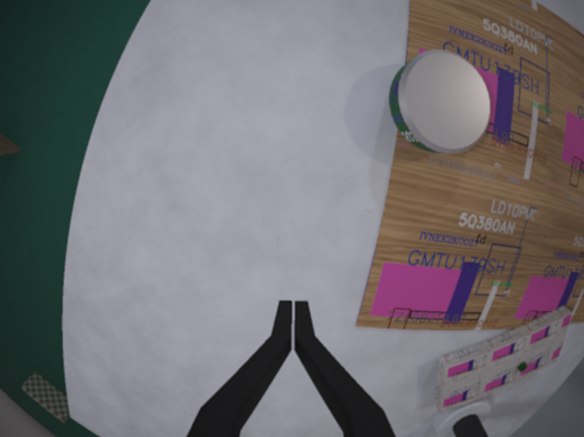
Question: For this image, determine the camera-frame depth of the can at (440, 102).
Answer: 0.187 m

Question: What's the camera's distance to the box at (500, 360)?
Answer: 0.263 m

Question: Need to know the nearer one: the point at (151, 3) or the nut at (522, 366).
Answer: the point at (151, 3)

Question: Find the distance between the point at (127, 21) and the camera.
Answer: 0.979 m

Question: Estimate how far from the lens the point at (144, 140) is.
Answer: 0.242 m

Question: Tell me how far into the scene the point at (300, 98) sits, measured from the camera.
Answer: 0.228 m

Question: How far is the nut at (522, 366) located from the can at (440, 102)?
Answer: 0.347 m

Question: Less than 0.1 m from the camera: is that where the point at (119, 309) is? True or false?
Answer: false

